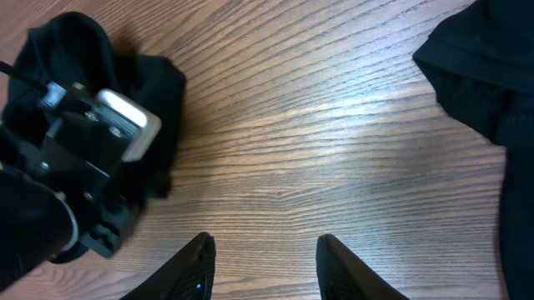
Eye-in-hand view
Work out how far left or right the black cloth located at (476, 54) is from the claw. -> To be in line with the black cloth located at (476, 54), the fingertips should slide 131mm to the right.
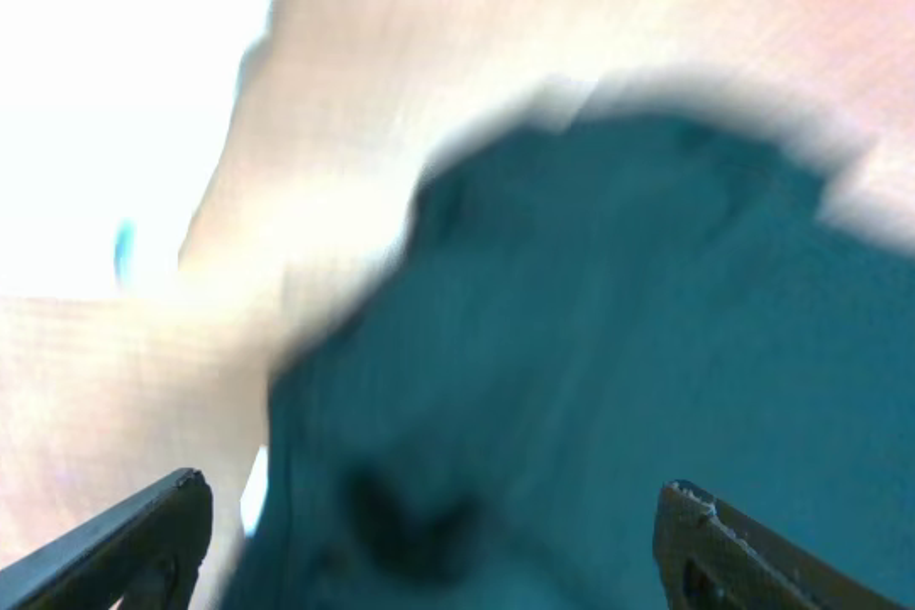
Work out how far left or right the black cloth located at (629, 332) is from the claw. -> To be in line with the black cloth located at (629, 332), the fingertips should slide 98mm to the right.
